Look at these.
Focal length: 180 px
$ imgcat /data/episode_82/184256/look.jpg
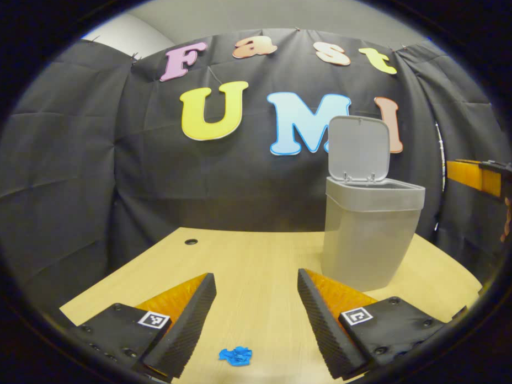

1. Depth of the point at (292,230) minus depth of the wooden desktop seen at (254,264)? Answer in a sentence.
The point at (292,230) is 28.0 cm farther back.
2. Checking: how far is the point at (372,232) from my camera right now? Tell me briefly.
32.0 cm or so.
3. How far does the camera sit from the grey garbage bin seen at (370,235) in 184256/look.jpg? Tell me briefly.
Close to 32.4 cm.
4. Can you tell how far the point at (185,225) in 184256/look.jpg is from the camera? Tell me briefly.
Looks like 93.2 cm.
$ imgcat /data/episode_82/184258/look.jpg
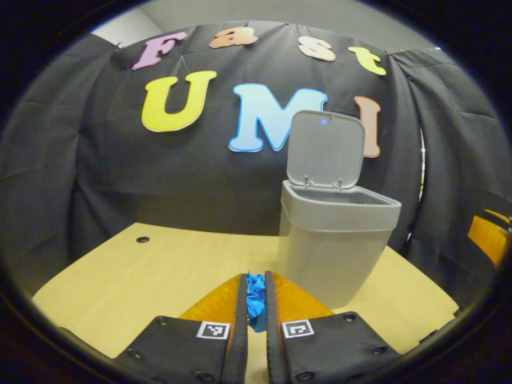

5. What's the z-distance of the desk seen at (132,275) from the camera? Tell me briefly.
40.0 cm or so.
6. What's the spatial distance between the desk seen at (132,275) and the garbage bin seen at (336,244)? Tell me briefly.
approx 58.1 cm
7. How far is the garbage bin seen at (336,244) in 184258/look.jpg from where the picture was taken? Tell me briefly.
26.5 cm or so.
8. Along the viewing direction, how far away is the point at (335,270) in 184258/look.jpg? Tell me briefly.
28.5 cm, roughly.
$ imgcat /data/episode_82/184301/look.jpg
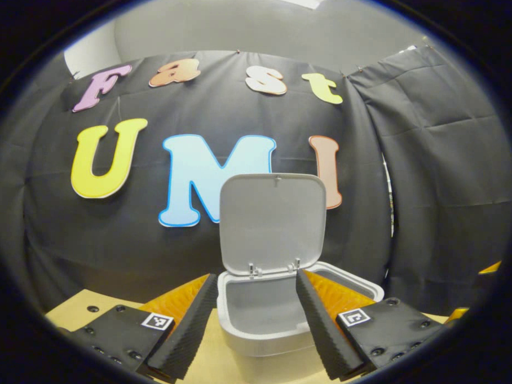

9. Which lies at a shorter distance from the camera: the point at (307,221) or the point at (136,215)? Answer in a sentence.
The point at (307,221) is in front.
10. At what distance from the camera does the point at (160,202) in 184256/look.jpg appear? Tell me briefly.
91.6 cm.
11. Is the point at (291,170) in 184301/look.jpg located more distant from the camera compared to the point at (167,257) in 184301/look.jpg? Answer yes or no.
yes
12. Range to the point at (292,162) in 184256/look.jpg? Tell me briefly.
Somewhere near 79.3 cm.
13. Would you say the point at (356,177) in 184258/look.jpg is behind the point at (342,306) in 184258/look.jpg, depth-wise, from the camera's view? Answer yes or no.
yes
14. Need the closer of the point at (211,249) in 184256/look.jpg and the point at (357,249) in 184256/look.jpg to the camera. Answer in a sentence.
Pretty sure it's the point at (357,249) in 184256/look.jpg.
